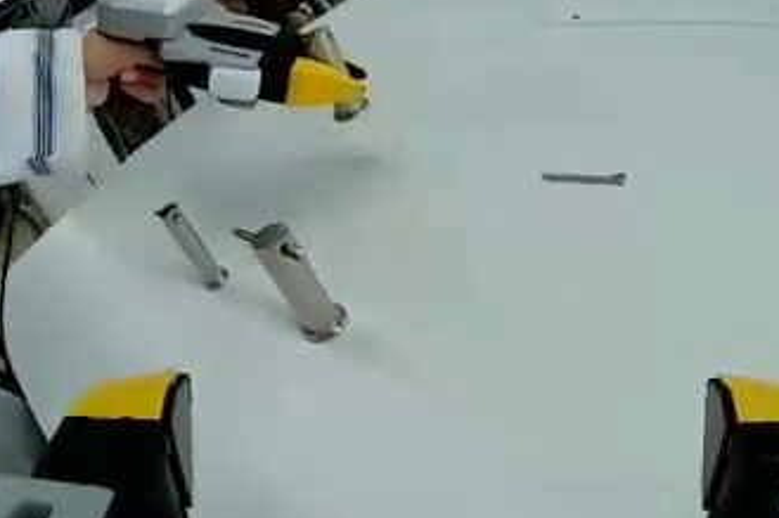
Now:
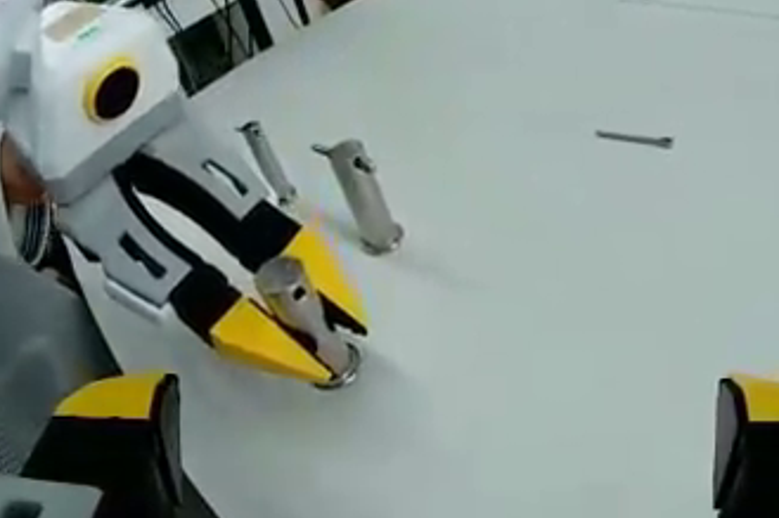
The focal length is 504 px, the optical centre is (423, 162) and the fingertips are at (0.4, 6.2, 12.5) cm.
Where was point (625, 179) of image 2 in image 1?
[576, 224]
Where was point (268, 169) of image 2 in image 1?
[194, 253]
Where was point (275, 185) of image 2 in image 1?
[203, 269]
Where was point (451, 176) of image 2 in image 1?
[389, 244]
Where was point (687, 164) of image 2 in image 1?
[639, 197]
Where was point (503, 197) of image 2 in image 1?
[448, 263]
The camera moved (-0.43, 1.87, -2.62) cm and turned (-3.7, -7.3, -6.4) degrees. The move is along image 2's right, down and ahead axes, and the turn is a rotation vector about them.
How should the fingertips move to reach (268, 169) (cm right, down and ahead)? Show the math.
In image 1: (194, 253)
Lens distortion: too large to triangulate
Depth ~ 33.9 cm
Right of the camera ~ -10.8 cm
Down from the camera ~ 0.4 cm
Offset = (right, down, depth) - fingertips = (-10.8, 0.4, 33.9) - (0.4, 6.2, 12.5) = (-11.2, -5.8, 21.4) cm
If I closed now, would that point be between the fingertips? no
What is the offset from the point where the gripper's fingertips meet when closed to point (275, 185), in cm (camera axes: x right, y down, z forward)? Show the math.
In image 1: (203, 269)
Lens distortion: too large to triangulate
Depth ~ 34.6 cm
Right of the camera ~ -10.5 cm
Down from the camera ~ 1.6 cm
Offset = (right, down, depth) - fingertips = (-10.5, 1.6, 34.6) - (0.4, 6.2, 12.5) = (-10.9, -4.6, 22.1) cm
If I closed now, would that point be between the fingertips? no
